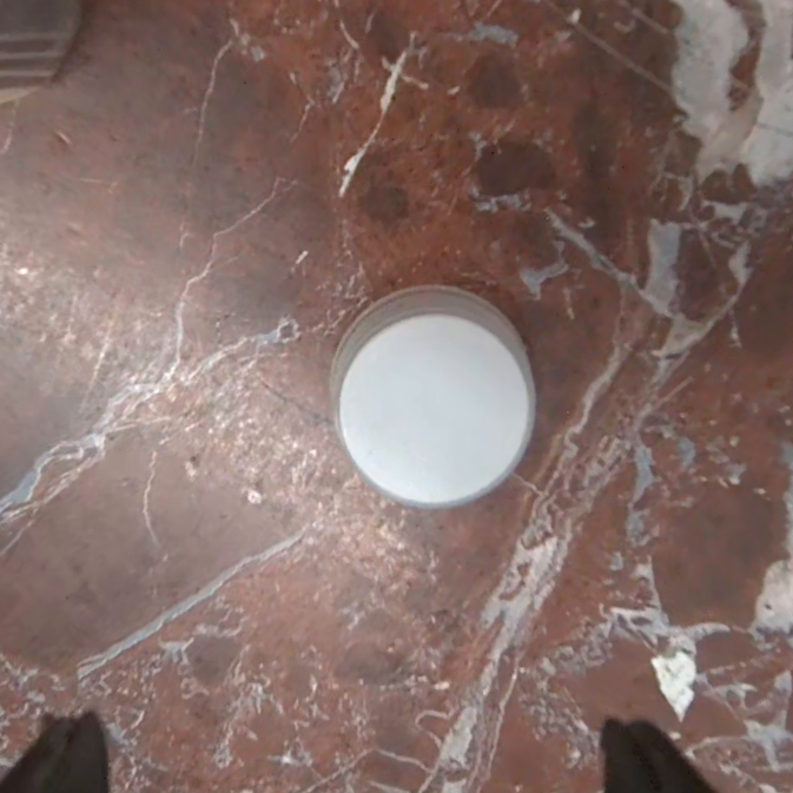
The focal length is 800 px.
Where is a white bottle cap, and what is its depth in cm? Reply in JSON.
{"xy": [430, 369], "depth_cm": 15.3}
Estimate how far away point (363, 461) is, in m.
0.157
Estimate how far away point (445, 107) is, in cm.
15.0
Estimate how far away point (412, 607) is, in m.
0.179
